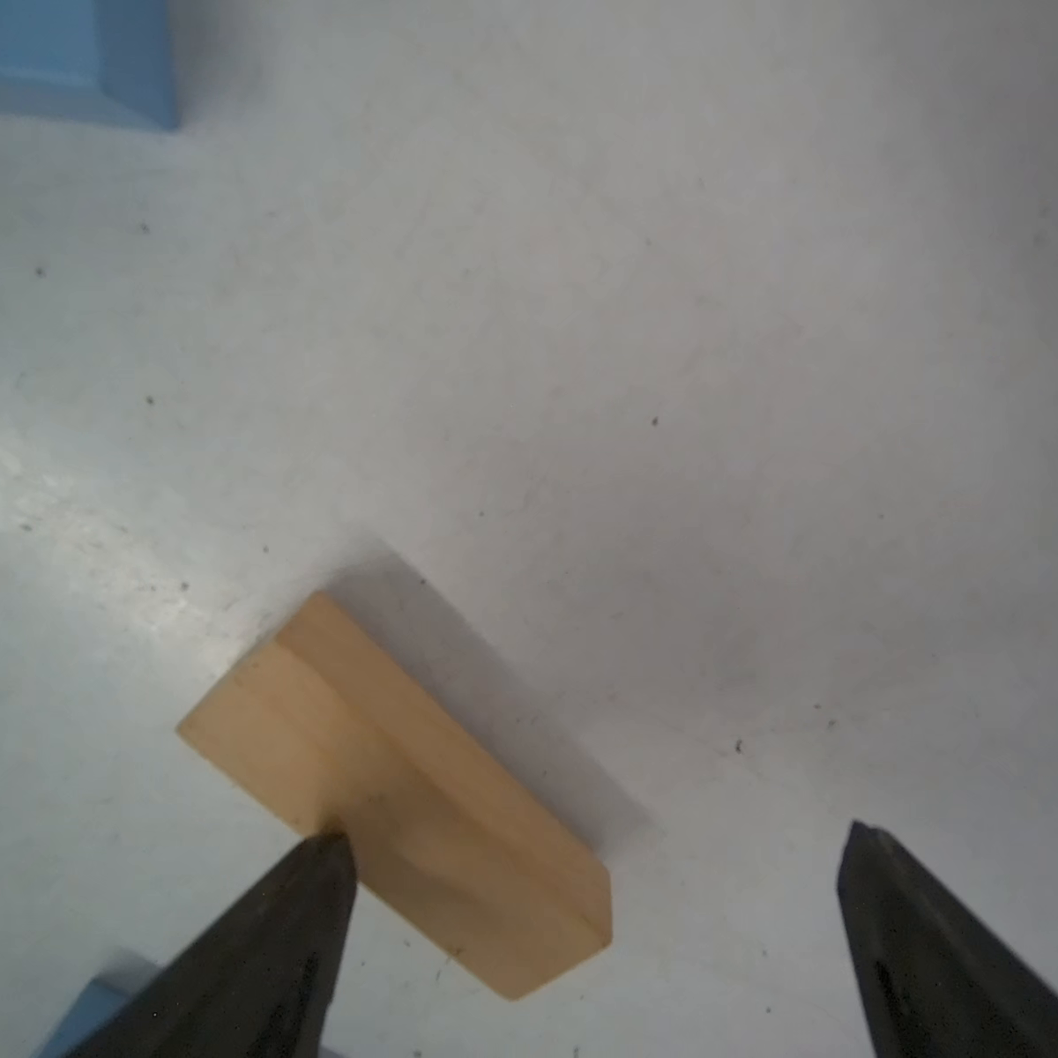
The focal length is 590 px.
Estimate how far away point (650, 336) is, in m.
0.092
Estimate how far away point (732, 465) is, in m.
0.099
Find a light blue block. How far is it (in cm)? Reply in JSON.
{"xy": [77, 60], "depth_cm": 6.3}
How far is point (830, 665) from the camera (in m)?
0.112
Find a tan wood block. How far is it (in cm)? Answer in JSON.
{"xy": [317, 725], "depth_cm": 8.8}
